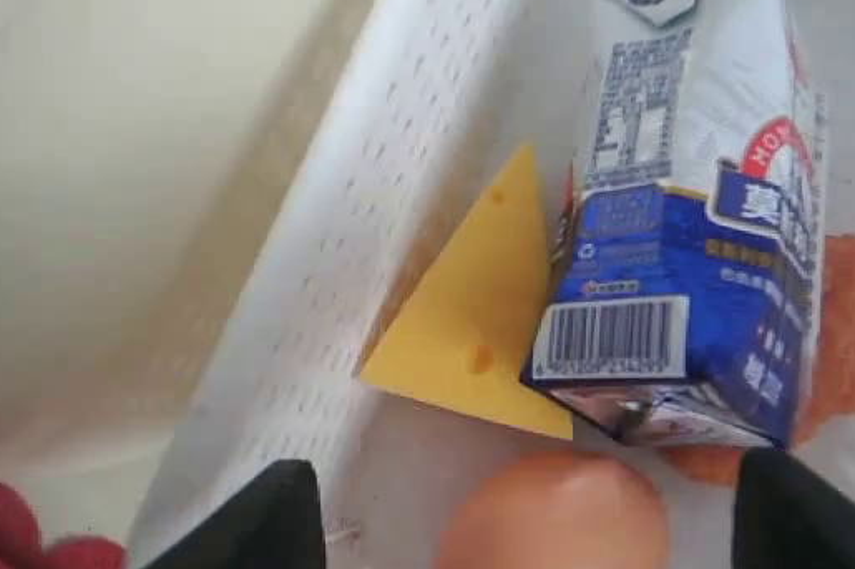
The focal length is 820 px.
Operator: Looking at this frame, how far are the fingertips from the cheese wedge @ <478, 309>? No need to be exact. Use a full sentence.
Robot: The Euclidean distance from the gripper fingertips to the cheese wedge @ <478, 309> is 73 millimeters.
Operator: offset fingertips→the milk carton @ <693, 203>, gripper frame, all three axes
No need to be exact. Use a full sentence.
Robot: Seen from the gripper's frame, the fingertips reach the milk carton @ <693, 203> by moving 33 millimeters right, 34 millimeters up and 51 millimeters forward.
Operator: Check which is nearer my gripper tips — the orange toy @ <844, 337> or the toy egg @ <553, 561>. Use a full sentence.
Robot: Between the orange toy @ <844, 337> and the toy egg @ <553, 561>, the end effector is closest to the toy egg.
